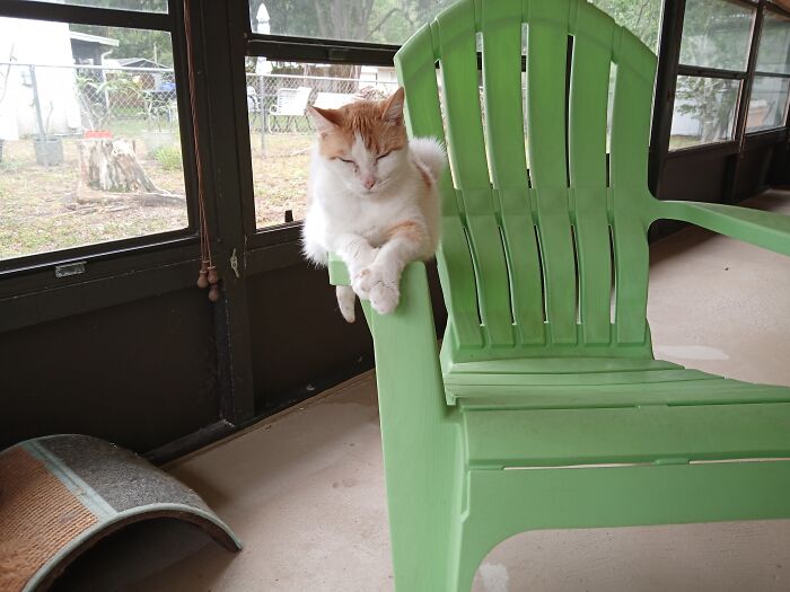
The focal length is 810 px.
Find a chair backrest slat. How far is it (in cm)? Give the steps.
Location: (451, 222)
Opposite edges: (413, 37), (470, 346)
Apparent size = √((470 − 413)² + (346 − 37)²) = 314 px
Physical size ≈ 55.0 cm
Distance from the camera = focal length × physical size / apparent size = 810 × 55.0 / 314 = 141.9 cm
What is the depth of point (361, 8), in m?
1.849
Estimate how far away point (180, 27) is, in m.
1.484
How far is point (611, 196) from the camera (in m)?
1.476
